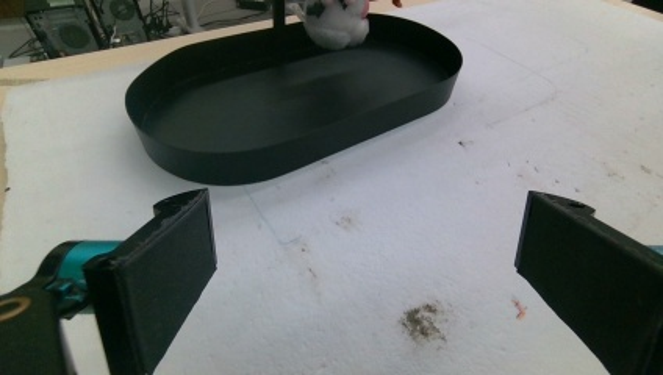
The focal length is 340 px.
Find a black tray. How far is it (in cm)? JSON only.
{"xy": [254, 102], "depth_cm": 29.6}
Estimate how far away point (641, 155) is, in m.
0.28
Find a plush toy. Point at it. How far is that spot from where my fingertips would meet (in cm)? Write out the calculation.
Where the fingertips would meet: at (360, 210), depth ≈ 11.4 cm
Plush toy: at (335, 19), depth ≈ 30.4 cm
Ahead = object depth - fingertip depth = 30.4 - 11.4 = 19.0 cm
Right of the fingertips ≈ -0.6 cm
Down from the fingertips ≈ -15.9 cm
Distance = √(ahead² + right² + down²) = √(19.0² + (-0.6)² + (-15.9)²) = 24.8 cm
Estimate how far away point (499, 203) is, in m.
0.24
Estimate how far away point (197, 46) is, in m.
0.30
